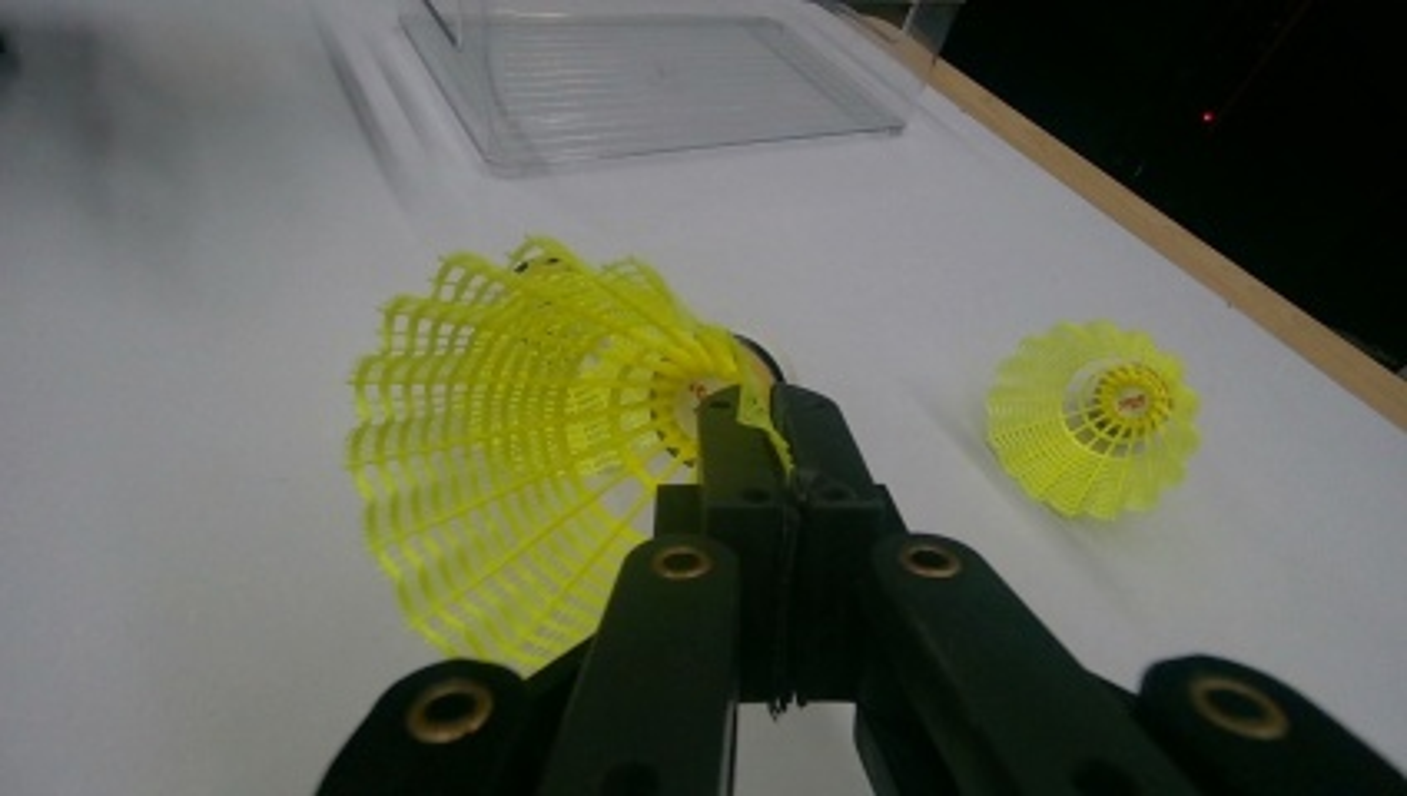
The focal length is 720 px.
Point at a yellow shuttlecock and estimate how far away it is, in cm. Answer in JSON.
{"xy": [1093, 402], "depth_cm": 27.6}
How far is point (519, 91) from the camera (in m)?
0.362
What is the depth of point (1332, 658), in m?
0.231
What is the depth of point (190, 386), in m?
0.208
